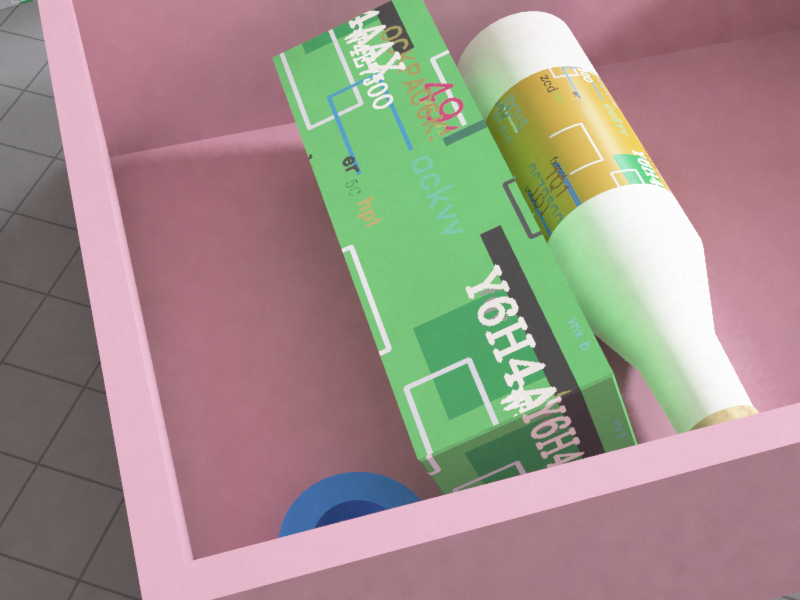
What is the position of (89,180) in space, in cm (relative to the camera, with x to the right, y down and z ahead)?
(-10.1, -3.9, 37.1)

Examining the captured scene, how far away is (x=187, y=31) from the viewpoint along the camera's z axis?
1.650 ft

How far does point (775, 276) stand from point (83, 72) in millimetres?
304

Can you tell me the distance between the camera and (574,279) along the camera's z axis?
17.80 inches

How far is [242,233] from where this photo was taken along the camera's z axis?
51.5cm

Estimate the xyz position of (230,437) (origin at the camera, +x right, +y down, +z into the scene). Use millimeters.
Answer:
(-66, 54, 448)

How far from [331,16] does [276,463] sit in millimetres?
208

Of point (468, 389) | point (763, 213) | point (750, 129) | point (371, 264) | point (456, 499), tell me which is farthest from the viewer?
point (750, 129)

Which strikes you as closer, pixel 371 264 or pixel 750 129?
pixel 371 264

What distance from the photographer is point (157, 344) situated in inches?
18.72

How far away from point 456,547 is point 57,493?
0.197 meters

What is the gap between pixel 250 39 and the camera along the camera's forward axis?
0.516 metres

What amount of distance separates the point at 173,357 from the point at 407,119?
13.7 centimetres

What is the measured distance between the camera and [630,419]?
0.458 meters

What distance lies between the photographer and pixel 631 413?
0.460 meters

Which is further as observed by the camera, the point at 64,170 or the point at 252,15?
the point at 64,170

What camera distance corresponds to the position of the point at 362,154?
0.439 meters

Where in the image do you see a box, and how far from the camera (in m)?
(447, 257), 0.401 m
